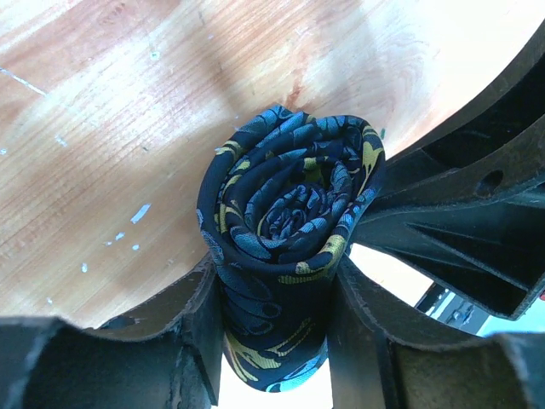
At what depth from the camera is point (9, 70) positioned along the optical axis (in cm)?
10.1

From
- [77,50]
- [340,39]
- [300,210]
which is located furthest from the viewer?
[340,39]

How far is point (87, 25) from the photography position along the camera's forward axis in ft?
0.353

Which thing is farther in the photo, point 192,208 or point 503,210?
point 192,208

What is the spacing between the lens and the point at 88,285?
131 mm

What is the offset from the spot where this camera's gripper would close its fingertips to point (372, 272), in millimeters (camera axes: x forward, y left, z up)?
(87, -62, -25)

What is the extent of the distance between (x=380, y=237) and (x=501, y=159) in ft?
0.207

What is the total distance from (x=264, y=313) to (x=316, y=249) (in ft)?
0.082

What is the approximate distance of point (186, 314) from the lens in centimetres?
7.9

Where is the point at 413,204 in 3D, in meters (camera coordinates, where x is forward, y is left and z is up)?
(0.131, -0.051, 0.000)

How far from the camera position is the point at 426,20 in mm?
192

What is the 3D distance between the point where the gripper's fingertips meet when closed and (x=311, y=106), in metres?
0.067

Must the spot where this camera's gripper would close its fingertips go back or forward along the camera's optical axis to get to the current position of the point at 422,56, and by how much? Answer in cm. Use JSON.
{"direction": "forward", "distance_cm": 5.0}

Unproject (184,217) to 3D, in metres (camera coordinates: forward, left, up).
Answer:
(0.145, 0.034, -0.005)

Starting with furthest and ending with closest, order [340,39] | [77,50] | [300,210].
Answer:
[340,39] → [300,210] → [77,50]

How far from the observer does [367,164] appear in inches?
5.11

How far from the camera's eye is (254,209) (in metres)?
0.130

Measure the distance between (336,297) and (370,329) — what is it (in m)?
0.021

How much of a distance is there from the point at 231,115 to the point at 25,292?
0.304 feet

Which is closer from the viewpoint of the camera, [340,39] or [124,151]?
[124,151]

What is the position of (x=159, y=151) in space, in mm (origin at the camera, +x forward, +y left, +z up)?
(131, 40, 19)

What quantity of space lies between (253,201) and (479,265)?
0.085 m

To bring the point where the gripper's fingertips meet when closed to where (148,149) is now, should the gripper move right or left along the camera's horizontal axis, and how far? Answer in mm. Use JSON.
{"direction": "left", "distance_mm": 45}

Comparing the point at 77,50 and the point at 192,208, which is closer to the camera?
the point at 77,50

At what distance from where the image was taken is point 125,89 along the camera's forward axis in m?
0.119

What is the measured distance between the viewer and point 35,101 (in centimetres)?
10.6

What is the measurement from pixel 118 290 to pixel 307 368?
7.5cm
